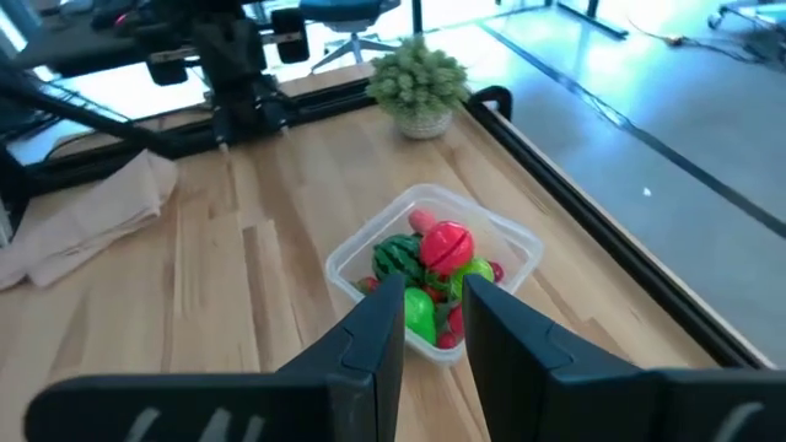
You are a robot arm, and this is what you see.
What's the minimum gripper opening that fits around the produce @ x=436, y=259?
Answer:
6 centimeters
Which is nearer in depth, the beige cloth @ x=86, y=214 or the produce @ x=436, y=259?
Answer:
the produce
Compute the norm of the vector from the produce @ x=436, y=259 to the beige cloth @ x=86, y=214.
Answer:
49 centimeters
